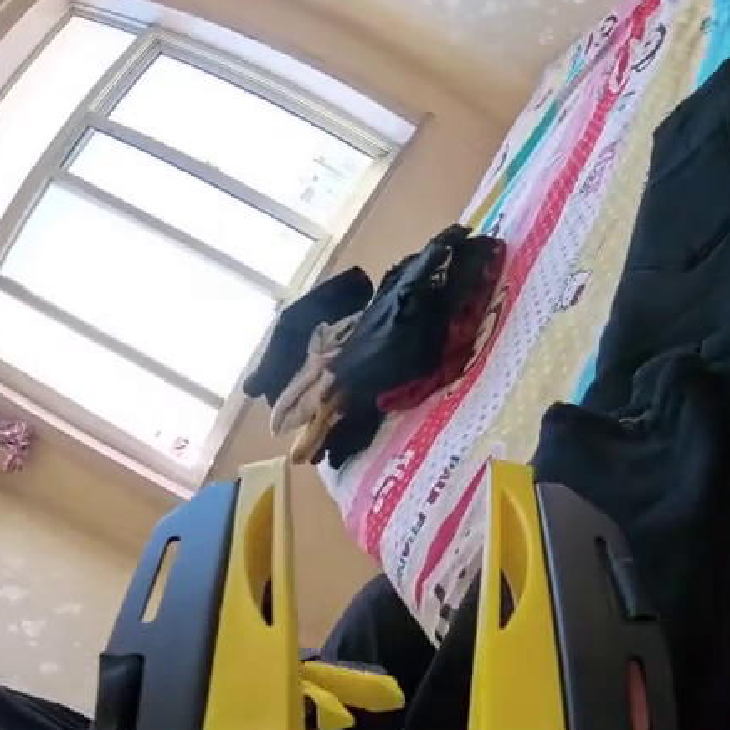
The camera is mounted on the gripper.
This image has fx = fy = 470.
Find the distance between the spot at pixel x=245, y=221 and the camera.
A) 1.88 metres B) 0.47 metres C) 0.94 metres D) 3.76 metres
A
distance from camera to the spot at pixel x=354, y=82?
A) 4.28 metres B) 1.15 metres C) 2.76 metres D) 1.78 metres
D
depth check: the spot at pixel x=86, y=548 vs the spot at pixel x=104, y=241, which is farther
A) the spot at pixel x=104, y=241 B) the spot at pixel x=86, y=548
A
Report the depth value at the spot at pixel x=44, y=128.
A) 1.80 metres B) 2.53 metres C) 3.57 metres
A
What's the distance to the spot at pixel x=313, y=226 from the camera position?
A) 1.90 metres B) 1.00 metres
A
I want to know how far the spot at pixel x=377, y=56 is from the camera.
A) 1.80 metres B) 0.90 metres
A
